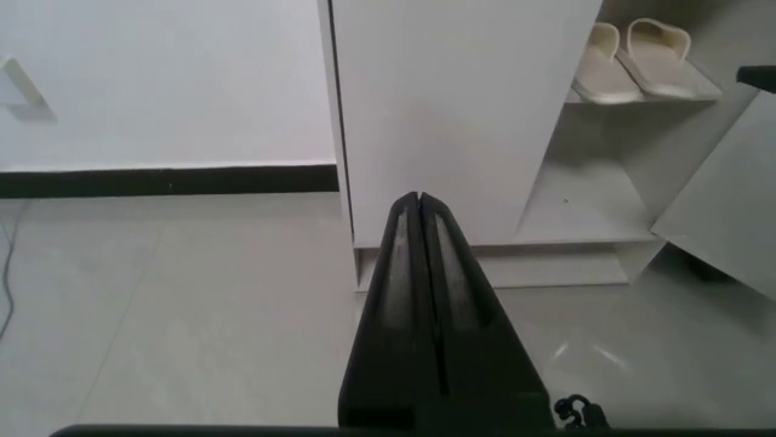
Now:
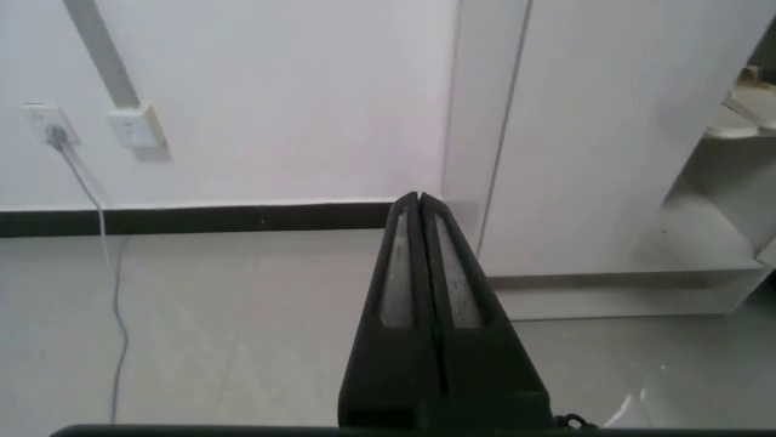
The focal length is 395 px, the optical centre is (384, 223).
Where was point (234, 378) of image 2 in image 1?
[117, 345]
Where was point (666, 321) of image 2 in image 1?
[570, 290]
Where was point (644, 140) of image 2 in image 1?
[499, 102]
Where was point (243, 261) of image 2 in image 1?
[143, 226]
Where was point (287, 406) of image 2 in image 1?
[166, 372]
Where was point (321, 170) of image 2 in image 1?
[216, 131]
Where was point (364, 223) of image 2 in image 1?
[274, 187]
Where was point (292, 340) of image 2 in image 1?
[182, 307]
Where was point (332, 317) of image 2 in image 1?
[226, 284]
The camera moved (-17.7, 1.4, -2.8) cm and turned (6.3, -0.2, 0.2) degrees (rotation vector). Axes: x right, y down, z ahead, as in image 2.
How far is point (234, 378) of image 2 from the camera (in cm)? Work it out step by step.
Match in image 1: (117, 345)
Lens distortion: small
With the camera's turn undone = (117, 345) rotated by (-6.3, 0.2, -0.2) degrees = (108, 395)
Shift in x = 108 - 234 = -126 px
Pixels from centre = 108 - 384 = -276 px
Depth = (focal length * move right - pixels from centre * move ahead) / shift = (395 * (-17.7) - (-276) * (-2.8)) / (-126) = (-6991.5 - 772.8) / (-126) = -7764.3 / (-126) = 61.6 cm
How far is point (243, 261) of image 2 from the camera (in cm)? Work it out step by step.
Match in image 1: (143, 226)
Lens distortion: small
With the camera's turn undone = (143, 226) rotated by (-6.3, 0.2, -0.2) degrees = (143, 270)
Shift in x = 143 - 243 = -100 px
Pixels from centre = 143 - 384 = -241 px
Depth = (focal length * move right - pixels from centre * move ahead) / shift = (395 * (-17.7) - (-241) * (-2.8)) / (-100) = (-6991.5 - 674.8) / (-100) = -7666.3 / (-100) = 76.7 cm
